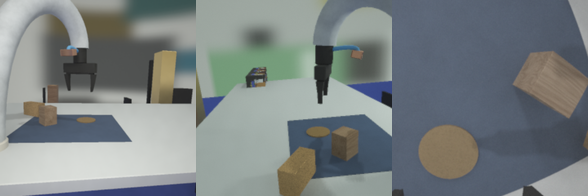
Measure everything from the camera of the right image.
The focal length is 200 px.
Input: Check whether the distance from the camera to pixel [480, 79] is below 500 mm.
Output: Yep.
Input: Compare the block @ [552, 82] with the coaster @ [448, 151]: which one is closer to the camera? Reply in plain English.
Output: Of the block @ [552, 82] and the coaster @ [448, 151], the one in front from the camera's view is the block.
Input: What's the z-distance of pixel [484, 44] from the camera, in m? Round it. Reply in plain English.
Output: From where the picture was taken, pixel [484, 44] is about 0.27 m away.
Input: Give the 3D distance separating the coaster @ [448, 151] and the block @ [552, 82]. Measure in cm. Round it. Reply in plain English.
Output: Between the coaster @ [448, 151] and the block @ [552, 82], the distance is 18 cm.
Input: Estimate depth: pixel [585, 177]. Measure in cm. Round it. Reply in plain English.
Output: In this image, the depth of pixel [585, 177] is roughly 35 cm.
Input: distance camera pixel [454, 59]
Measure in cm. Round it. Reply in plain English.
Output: The depth of pixel [454, 59] is 27 cm.
